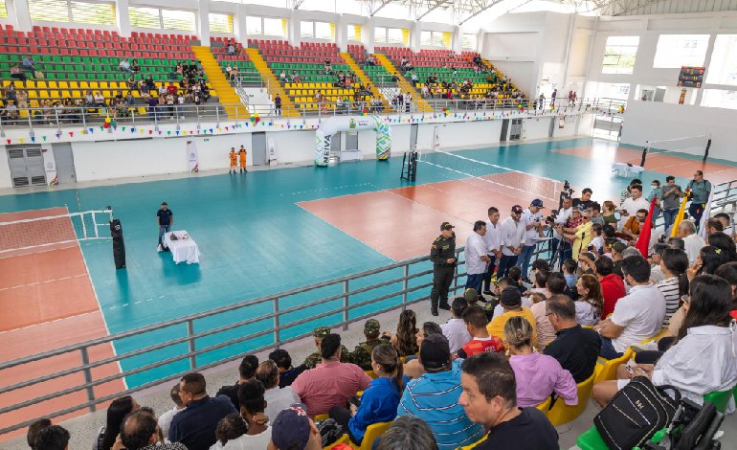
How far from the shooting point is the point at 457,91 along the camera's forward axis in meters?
33.6

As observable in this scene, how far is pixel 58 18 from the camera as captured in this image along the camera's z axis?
947 inches

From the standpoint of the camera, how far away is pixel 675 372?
13.0 ft

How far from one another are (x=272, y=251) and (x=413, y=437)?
11.8m

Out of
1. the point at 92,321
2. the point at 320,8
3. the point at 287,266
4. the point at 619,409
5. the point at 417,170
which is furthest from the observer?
the point at 320,8

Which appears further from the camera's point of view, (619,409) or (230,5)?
(230,5)

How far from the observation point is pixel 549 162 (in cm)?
2759

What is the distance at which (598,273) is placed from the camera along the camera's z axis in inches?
256

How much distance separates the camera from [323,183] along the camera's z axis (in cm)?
2161

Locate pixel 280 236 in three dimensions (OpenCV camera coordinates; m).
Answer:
(-2.74, 0.34, 14.92)

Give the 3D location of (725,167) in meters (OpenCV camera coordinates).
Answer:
(21.05, -3.41, 28.06)

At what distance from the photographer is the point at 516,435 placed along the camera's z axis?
8.26 ft

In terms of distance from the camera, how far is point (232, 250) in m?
13.7

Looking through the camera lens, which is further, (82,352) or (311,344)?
(311,344)

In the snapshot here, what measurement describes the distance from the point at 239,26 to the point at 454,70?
15911 mm

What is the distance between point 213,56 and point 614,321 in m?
26.6

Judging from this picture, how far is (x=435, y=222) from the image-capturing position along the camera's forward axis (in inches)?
653

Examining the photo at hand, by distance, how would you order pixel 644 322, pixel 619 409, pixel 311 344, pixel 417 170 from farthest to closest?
pixel 417 170, pixel 311 344, pixel 644 322, pixel 619 409

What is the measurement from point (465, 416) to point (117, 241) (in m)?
11.1

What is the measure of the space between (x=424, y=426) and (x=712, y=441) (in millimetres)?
2467

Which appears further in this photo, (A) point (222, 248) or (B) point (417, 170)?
(B) point (417, 170)

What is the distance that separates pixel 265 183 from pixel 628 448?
1914 cm

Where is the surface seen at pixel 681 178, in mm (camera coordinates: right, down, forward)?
(15788, -2345, 24078)
